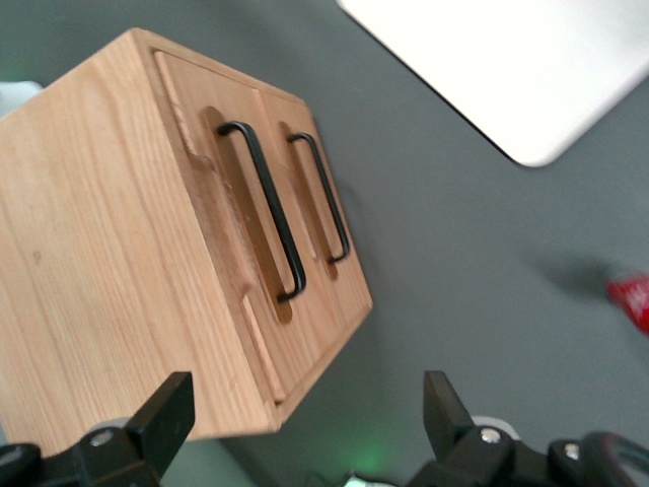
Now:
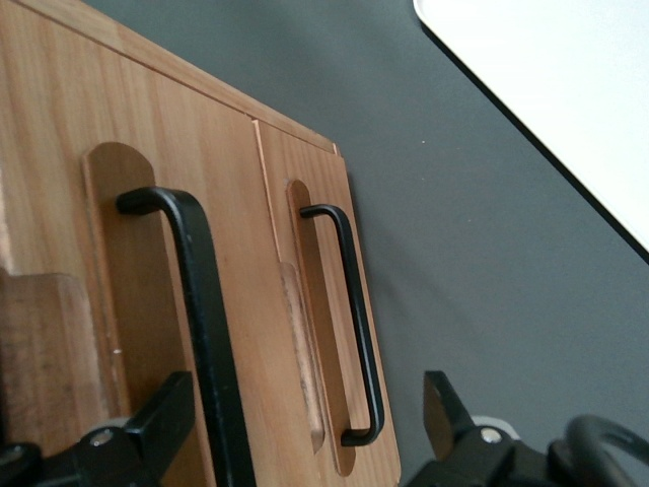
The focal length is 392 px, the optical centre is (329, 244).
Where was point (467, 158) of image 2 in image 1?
[385, 97]
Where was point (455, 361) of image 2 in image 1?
[394, 227]
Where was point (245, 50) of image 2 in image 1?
[227, 39]
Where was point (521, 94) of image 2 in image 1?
[411, 52]
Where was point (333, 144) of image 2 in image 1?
[299, 98]
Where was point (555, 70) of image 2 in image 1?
[429, 34]
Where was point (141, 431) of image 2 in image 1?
on the gripper
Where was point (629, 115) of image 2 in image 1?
[472, 58]
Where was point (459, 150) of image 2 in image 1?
[379, 92]
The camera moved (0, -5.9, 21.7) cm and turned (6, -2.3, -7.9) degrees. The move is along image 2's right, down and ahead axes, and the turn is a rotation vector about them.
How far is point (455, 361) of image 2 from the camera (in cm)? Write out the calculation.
In image 1: (394, 227)
Lens distortion: small
Corrected for the turn = (394, 227) rotated by (-6, 2.3, 7.9) degrees = (409, 278)
Shift in y = 278 - 361 = -83 px
Pixels from centre = 278 - 244 = 34 px
Depth = (focal length · move down - pixels from centre · move ahead) / shift = (392 · (-5.9) - 34 · 21.7) / (-83) = (-2312.8 - 737.8) / (-83) = -3050.6 / (-83) = 36.8 cm
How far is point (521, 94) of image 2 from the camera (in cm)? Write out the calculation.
In image 1: (411, 52)
Lens distortion: small
Corrected for the turn = (411, 52) rotated by (-6, 2.3, 7.9) degrees = (446, 112)
Shift in x = 446 - 521 = -75 px
Pixels from centre = 446 - 329 = 117 px
Depth = (focal length · move right - pixels from centre · move ahead) / shift = (392 · 0 - 117 · 21.7) / (-75) = (0 - 2538.9) / (-75) = -2538.9 / (-75) = 33.9 cm
